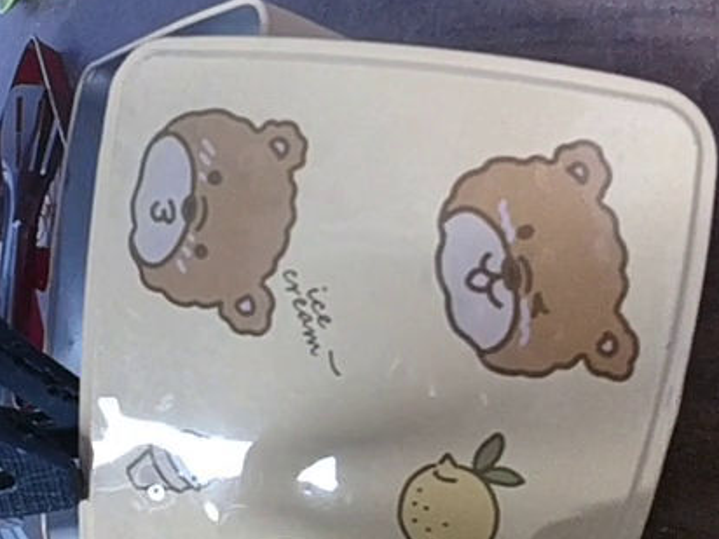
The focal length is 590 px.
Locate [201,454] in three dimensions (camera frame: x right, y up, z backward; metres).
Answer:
(-0.031, -0.036, -0.110)

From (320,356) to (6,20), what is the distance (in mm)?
657

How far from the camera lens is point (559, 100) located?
3.55 inches

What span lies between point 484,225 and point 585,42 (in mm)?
59

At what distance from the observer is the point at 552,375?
92 millimetres

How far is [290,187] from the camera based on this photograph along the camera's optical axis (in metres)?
0.102

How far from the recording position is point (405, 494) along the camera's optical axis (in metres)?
0.099

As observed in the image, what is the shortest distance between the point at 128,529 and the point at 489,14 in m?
0.148

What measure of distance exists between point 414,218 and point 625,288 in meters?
0.036

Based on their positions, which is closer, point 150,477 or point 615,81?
point 615,81

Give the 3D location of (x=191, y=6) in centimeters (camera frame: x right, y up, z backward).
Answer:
(-7.3, 11.7, -23.8)

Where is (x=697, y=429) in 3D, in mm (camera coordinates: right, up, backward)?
(65, -30, -99)

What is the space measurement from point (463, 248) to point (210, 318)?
0.156 feet

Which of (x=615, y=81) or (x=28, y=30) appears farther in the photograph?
(x=28, y=30)

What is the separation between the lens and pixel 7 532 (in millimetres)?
402

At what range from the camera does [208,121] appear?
0.105 metres

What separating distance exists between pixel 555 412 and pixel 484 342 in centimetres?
1.7

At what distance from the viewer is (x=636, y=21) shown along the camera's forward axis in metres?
0.111

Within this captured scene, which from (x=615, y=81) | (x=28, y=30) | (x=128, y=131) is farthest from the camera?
(x=28, y=30)

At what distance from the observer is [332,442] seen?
0.337 ft

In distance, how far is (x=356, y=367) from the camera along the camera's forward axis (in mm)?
101

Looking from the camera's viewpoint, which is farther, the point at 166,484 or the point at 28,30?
the point at 28,30

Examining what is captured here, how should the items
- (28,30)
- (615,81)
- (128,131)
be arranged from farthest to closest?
(28,30)
(128,131)
(615,81)
